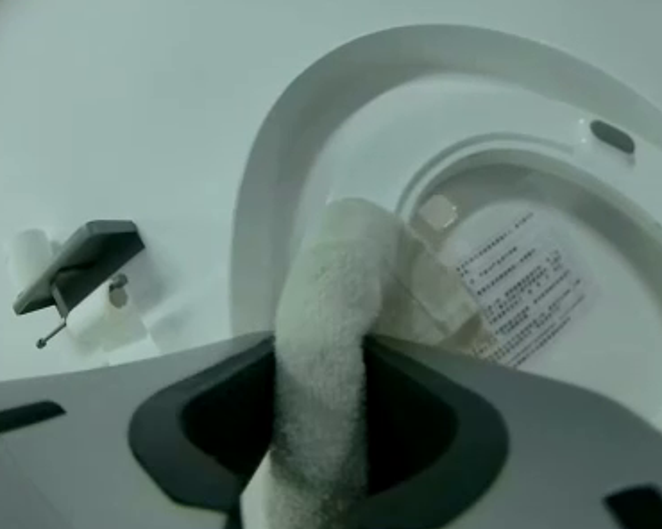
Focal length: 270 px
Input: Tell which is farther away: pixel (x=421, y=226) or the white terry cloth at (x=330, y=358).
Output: Pixel (x=421, y=226) sits farther back.
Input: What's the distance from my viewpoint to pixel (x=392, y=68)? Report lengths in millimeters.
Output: About 192 millimeters from the camera.
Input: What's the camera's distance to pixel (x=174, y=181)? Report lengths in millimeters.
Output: 351 millimeters from the camera.
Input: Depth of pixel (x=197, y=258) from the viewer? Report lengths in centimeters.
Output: About 36.7 centimeters.
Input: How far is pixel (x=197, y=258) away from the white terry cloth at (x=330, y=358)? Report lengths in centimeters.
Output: The distance is about 33.7 centimeters.
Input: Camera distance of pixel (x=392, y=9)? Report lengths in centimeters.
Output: Somewhere near 29.3 centimeters.
